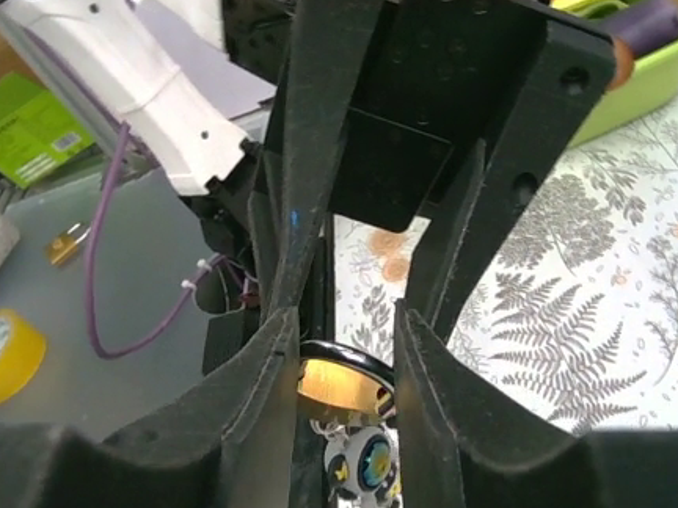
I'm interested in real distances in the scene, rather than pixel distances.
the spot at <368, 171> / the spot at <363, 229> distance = 16 in.
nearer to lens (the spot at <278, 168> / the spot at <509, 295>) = The spot at <278, 168>.
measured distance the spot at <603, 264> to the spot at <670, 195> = 4 in.
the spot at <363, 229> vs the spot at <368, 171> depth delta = 16 in.
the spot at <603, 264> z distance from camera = 19 in.
